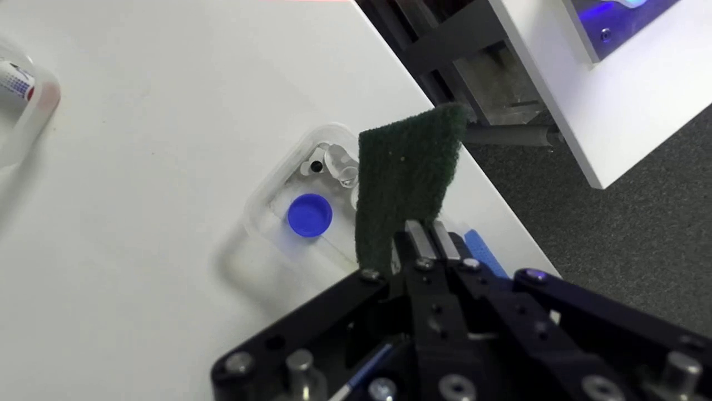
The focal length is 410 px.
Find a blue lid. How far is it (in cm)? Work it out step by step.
Pixel: (310, 213)
Edge pixels: (290, 225), (329, 205)
Apparent size = √((329 - 290)² + (225 - 205)²) = 44 px
Actual size ≈ 3.8 cm
Distance from the camera = focal length · actual size / apparent size = 410 · 3.8 / 44 = 35.4 cm
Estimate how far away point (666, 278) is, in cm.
158.8
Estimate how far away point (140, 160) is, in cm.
33.5
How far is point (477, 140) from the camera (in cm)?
89.6
